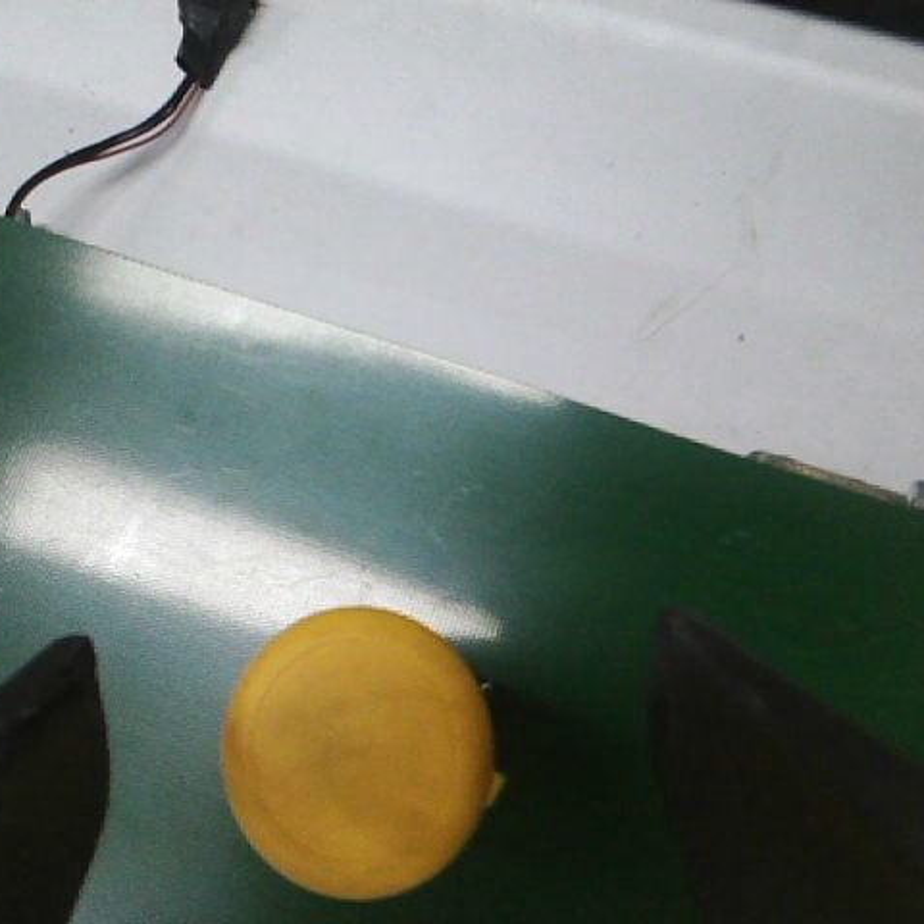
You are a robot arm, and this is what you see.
Prompt: Report fingertip-to-yellow button seen at <357, 740> range. (Unit: centimetres)
Response: 1.3

Prompt: Forward gap along the tool axis between gripper tips and the small black connector seen at <199, 56>, in centimetres?
Response: 24.8

Prompt: Measure how far the small black connector seen at <199, 56> sits above or below the gripper's centerline in the wrist view. (Unit: centimetres) Positive means down.
Response: -7.9

Prompt: You're trying to reach the small black connector seen at <199, 56>. Move left or right?
Response: left

